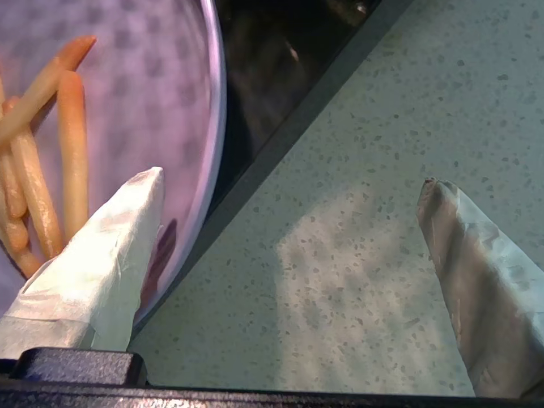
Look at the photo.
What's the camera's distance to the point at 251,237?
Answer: 21.9 centimeters
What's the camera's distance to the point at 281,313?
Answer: 21.6 centimeters
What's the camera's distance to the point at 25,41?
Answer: 18.3 centimeters
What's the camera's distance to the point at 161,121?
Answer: 15.2 centimeters
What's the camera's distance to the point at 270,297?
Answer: 21.8 centimeters
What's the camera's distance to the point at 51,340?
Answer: 6.5 centimeters
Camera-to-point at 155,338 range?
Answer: 24.8 centimeters
